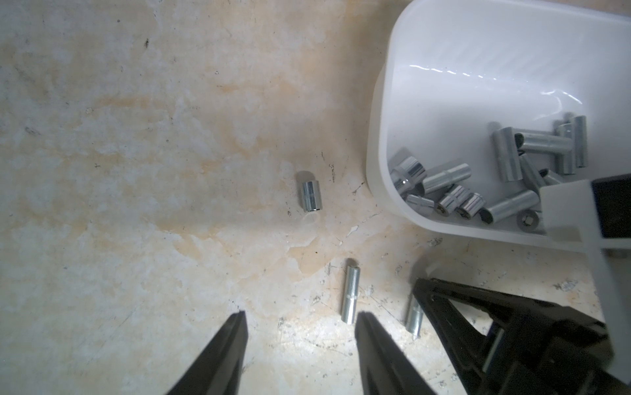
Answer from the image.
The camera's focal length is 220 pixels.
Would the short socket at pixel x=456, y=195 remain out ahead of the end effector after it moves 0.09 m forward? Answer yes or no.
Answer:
yes
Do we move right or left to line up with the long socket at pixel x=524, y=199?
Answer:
right
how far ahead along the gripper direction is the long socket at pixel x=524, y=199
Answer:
approx. 0.121 m
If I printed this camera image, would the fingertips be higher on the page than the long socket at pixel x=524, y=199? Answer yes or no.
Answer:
no
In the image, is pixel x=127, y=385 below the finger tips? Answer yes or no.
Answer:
yes
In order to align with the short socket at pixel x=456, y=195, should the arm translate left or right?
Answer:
right
